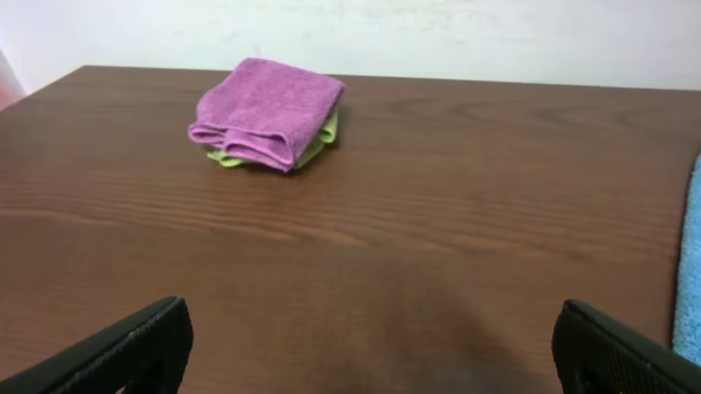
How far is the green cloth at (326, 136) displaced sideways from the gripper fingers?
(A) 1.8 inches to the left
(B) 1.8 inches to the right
(A) 1.8 inches to the left
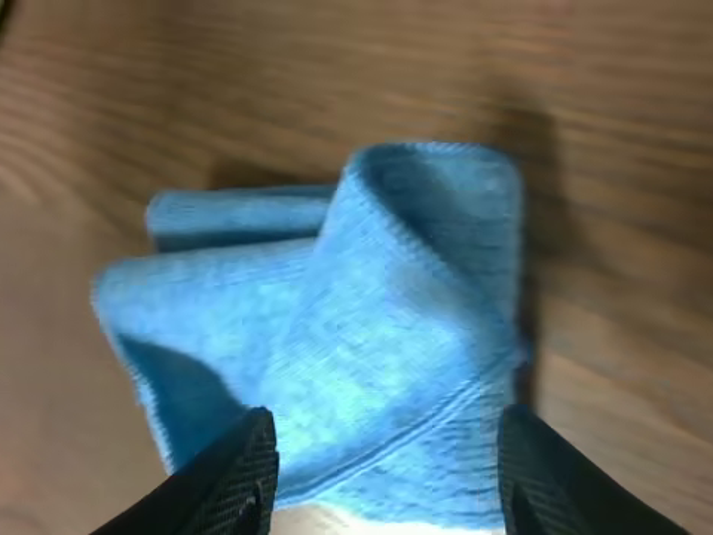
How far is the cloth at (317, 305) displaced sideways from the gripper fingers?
0.7 inches to the left.
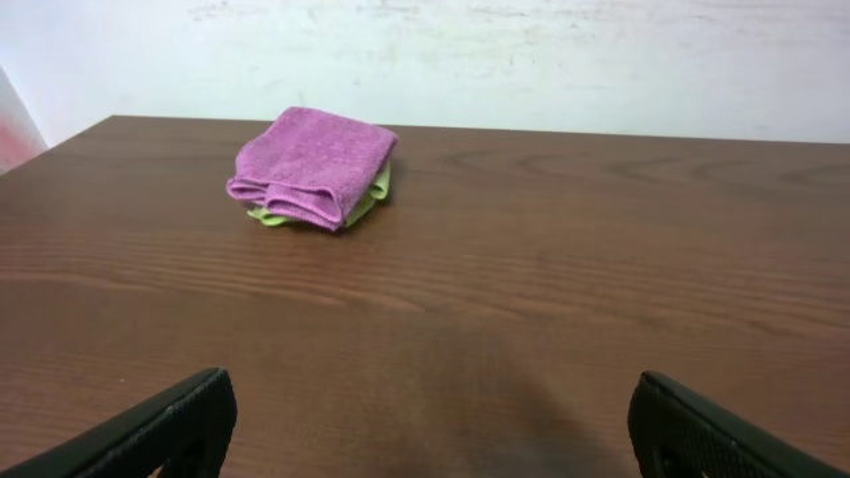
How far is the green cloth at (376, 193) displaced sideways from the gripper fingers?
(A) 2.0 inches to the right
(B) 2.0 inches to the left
(B) 2.0 inches to the left
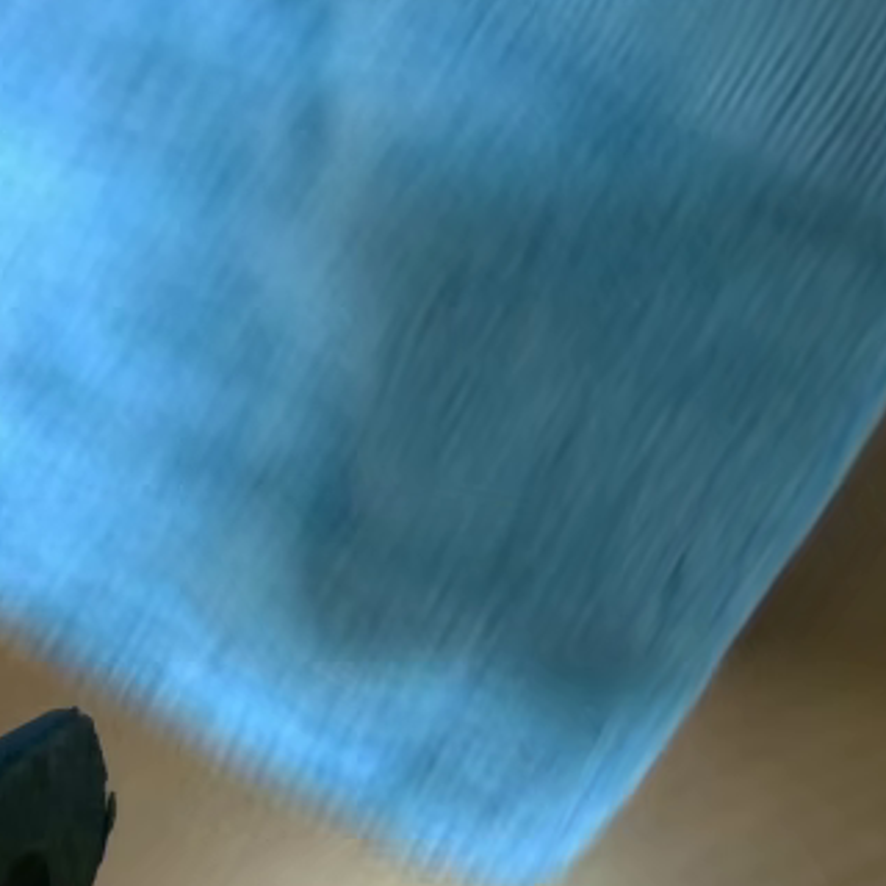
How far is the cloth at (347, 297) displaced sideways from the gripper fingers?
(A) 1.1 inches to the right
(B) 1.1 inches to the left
(B) 1.1 inches to the left
